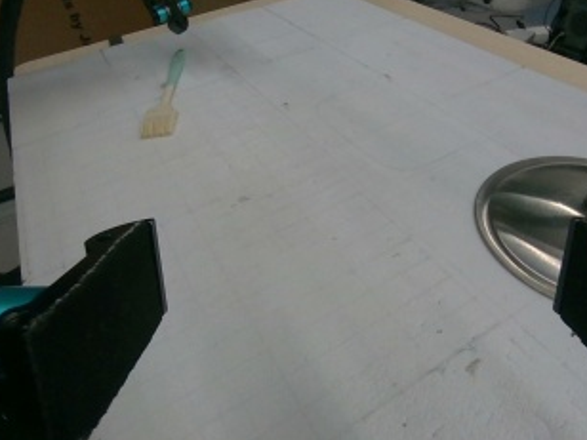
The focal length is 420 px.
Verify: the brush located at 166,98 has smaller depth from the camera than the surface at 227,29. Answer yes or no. Yes.
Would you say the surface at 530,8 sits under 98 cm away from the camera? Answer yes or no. No.
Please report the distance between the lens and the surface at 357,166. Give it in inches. 14 in.
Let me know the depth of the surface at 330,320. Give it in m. 0.24 m.
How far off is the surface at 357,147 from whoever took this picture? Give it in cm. 36 cm.
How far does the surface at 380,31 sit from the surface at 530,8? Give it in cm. 214 cm.
